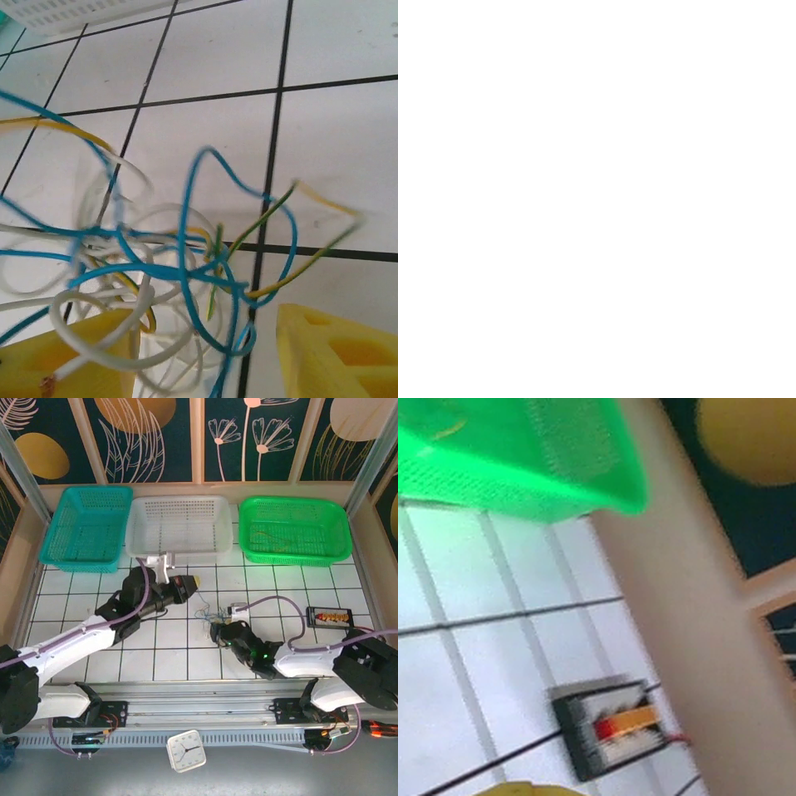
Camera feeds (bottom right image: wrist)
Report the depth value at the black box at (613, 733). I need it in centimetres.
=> 51.5 centimetres, roughly.
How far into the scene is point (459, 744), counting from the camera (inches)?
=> 15.8 inches from the camera.
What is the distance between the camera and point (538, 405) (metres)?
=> The camera is 0.655 metres from point (538, 405).
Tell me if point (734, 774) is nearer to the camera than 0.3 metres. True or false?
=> False.
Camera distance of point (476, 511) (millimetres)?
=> Roughly 528 millimetres.
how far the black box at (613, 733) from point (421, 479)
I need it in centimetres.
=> Around 25.1 centimetres, point to point.
